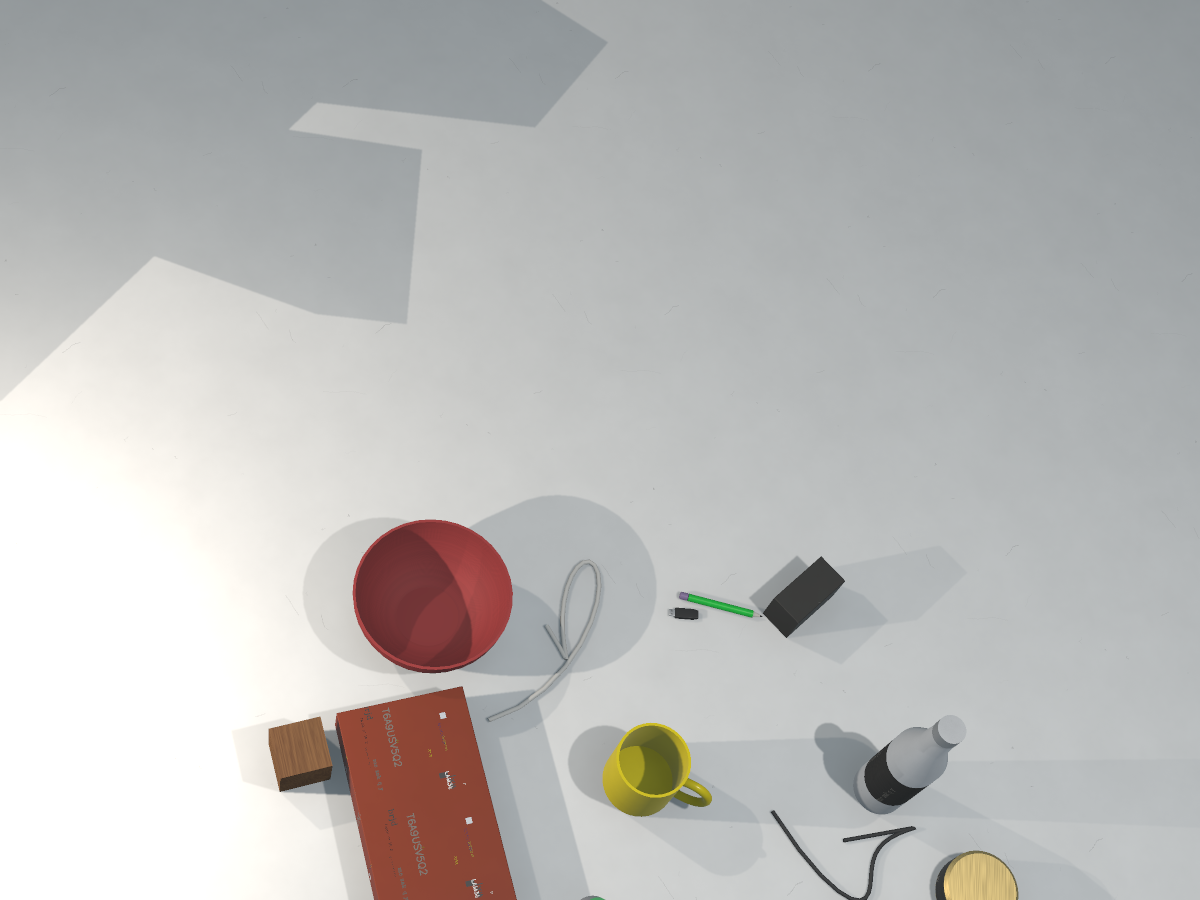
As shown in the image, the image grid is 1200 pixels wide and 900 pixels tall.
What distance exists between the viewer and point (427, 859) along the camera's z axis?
70.37 inches

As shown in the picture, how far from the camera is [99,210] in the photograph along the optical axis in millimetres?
2094

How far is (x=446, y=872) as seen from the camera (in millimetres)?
1785

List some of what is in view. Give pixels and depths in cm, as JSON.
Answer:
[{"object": "mug", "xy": [650, 771], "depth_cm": 191.1}]

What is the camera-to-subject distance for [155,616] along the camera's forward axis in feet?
6.206

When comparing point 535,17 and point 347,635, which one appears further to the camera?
point 535,17

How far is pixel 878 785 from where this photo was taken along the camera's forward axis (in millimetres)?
1881

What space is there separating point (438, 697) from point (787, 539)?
0.473 metres

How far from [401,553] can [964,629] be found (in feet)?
2.197

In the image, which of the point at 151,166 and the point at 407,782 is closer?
the point at 407,782

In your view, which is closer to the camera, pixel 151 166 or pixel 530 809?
pixel 530 809

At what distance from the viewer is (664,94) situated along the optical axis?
2.320 meters

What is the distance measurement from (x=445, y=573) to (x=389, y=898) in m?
0.373

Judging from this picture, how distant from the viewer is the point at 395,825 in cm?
179.6

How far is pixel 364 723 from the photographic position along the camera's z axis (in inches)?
72.31

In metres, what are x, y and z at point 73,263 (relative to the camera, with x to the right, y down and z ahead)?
(-0.622, -0.220, 2.057)

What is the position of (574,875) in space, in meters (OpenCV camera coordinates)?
(-0.027, 0.452, 1.852)

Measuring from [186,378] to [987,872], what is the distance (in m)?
1.059
